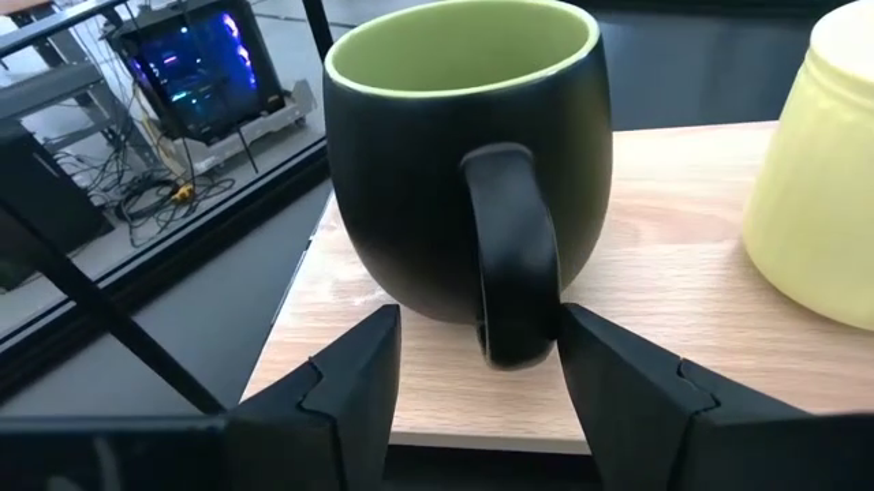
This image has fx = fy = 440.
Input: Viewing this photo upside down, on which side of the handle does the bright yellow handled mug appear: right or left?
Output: Left
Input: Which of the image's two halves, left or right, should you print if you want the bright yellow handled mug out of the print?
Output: Left
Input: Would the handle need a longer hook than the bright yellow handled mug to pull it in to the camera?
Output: No
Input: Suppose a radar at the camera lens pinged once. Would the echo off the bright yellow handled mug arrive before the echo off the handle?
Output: No
